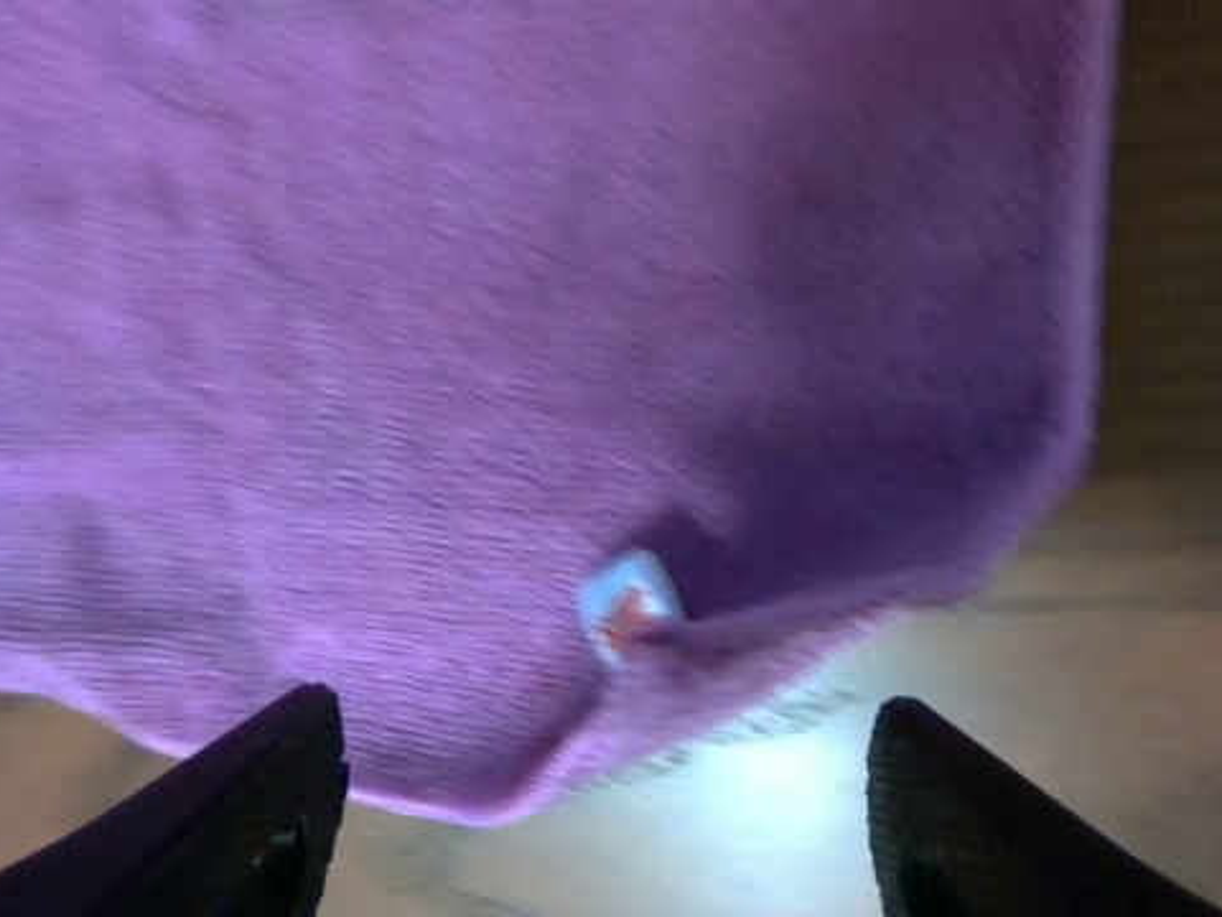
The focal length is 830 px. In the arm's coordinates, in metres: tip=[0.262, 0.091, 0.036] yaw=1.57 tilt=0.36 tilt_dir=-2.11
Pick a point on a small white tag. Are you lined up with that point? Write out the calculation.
Small white tag: pixel (630, 610)
Where the gripper would land: (688, 604)
Error right in the image ≈ -0.010 m
Error up in the image ≈ -0.002 m
Image right, in the arm's axes = (cos(yaw), sin(yaw)) = (cos(1.57), sin(1.57)) = (0.001, 1.000)
Image up, in the arm's axes = (-sin(yaw), cos(yaw)) = (-1.000, 0.001)
Move = error right × image right + error up × image up = -0.010 × (0.001, 1.000) + (-0.002) × (-1.000, 0.001) = (0.002, -0.010) m
New position = tip + move = (0.262, 0.091) + (0.002, -0.010) = (0.264, 0.081) m
Length of the move = √(0.002² + (-0.010)²) = 0.010 m
Lined up (within 0.02 m)? 0.010 < 0.02, so yes
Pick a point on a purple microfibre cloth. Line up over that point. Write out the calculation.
Purple microfibre cloth: pixel (347, 306)
Where the gripper would land: (688, 604)
Error right in the image ≈ -0.065 m
Error up in the image ≈ 0.047 m
Image right, in the arm's axes = (cos(yaw), sin(yaw)) = (cos(1.57), sin(1.57)) = (0.001, 1.000)
Image up, in the arm's axes = (-sin(yaw), cos(yaw)) = (-1.000, 0.001)
Move = error right × image right + error up × image up = -0.065 × (0.001, 1.000) + 0.047 × (-1.000, 0.001) = (-0.047, -0.065) m
New position = tip + move = (0.262, 0.091) + (-0.047, -0.065) = (0.215, 0.026) m
Length of the move = √((-0.047)² + (-0.065)²) = 0.080 m
Lined up already (within 0.02 m)? 0.080 ≥ 0.02, so no
